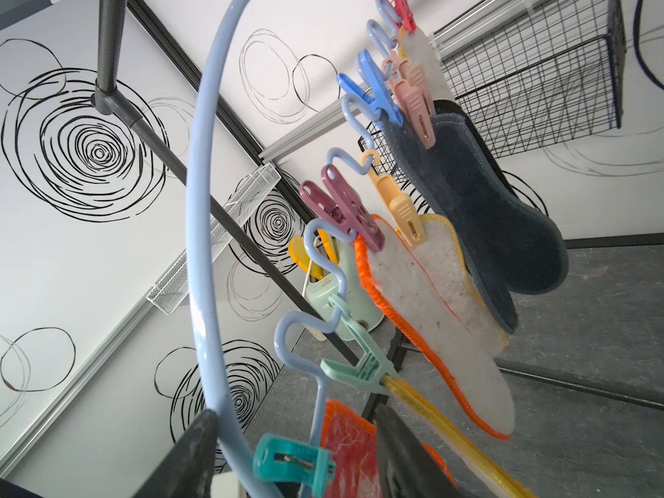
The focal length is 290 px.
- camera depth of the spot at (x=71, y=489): 53.4cm
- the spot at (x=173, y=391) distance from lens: 67.3cm
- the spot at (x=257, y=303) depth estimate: 84.2cm
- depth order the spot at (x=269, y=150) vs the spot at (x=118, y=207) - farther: the spot at (x=269, y=150)
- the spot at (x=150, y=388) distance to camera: 64.1cm
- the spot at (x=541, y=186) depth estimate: 57.2cm
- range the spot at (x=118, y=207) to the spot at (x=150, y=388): 41.1cm
